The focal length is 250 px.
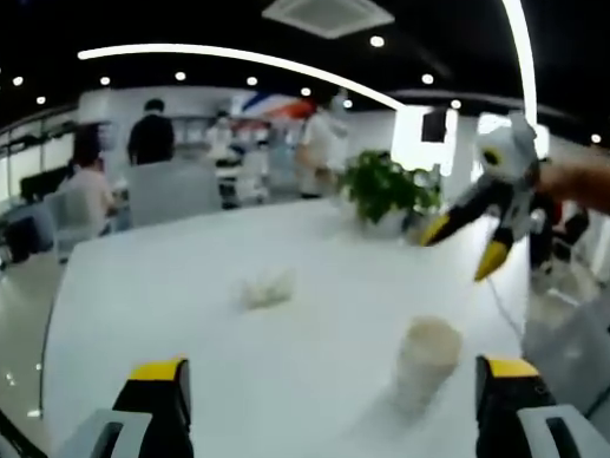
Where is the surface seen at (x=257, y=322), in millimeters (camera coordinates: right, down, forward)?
(-85, 163, 416)

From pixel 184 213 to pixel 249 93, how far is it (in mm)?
4971

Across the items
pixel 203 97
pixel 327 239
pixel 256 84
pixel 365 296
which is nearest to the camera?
pixel 365 296

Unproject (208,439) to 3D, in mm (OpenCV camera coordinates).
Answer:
(-117, 231, 193)

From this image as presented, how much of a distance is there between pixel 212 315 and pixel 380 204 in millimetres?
639

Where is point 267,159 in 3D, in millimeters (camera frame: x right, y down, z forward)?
(-459, -833, 2940)

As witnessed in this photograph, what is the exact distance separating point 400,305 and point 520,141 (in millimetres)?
395

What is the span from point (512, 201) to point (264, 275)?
517 mm

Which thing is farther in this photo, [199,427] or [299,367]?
[299,367]

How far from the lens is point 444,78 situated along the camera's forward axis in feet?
11.66

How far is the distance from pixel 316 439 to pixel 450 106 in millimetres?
6292

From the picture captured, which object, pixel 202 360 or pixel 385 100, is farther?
pixel 385 100

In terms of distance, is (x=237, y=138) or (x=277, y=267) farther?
(x=237, y=138)

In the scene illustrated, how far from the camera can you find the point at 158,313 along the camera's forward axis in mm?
406

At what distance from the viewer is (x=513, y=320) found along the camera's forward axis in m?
0.40

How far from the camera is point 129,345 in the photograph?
0.31m

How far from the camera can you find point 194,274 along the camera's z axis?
0.56 metres

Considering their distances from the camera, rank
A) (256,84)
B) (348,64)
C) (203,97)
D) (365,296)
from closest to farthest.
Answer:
(365,296) < (348,64) < (203,97) < (256,84)

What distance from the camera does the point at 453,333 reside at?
0.24m

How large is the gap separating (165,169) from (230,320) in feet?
2.87

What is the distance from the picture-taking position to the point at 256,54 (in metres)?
3.05

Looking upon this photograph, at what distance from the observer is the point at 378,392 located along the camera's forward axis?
0.27 meters

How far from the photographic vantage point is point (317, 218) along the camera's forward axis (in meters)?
1.09
